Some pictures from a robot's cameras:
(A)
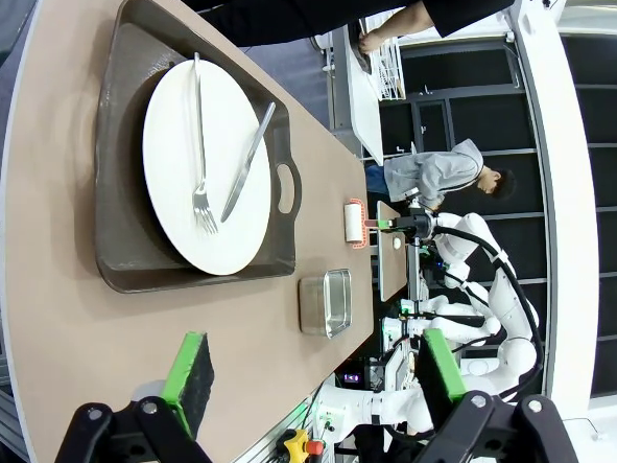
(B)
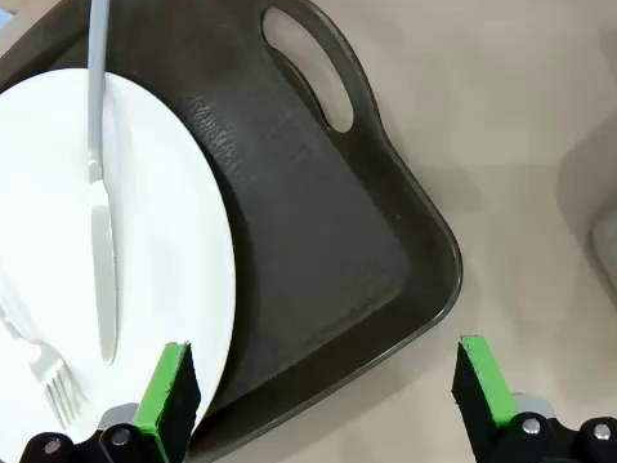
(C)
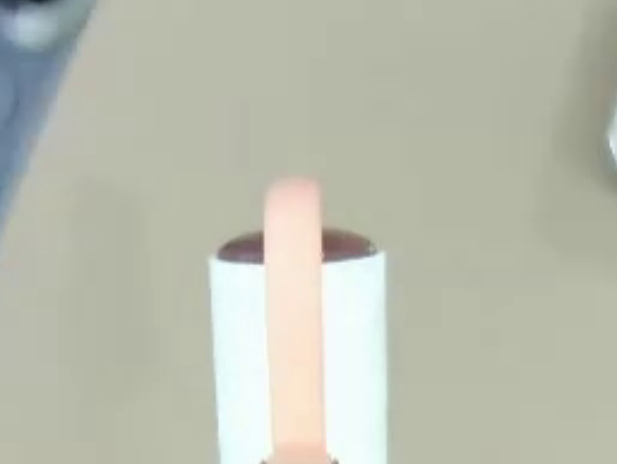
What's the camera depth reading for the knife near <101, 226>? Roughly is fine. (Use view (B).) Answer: around 24 cm
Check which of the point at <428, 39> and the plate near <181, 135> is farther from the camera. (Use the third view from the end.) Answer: the point at <428, 39>
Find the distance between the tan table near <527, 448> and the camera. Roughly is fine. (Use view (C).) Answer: around 51 cm
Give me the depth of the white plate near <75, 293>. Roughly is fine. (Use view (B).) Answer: around 24 cm
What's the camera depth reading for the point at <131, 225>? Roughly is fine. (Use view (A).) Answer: around 33 cm
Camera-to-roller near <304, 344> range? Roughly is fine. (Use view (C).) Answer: around 17 cm
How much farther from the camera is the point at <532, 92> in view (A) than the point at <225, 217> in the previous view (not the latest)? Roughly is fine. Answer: 329 cm
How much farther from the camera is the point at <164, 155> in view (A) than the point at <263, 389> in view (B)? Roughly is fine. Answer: 12 cm
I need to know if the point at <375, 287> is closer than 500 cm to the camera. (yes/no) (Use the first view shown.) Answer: yes
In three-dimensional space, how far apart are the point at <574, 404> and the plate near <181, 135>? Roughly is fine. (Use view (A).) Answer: around 456 cm
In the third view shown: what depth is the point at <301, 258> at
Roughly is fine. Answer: around 17 cm
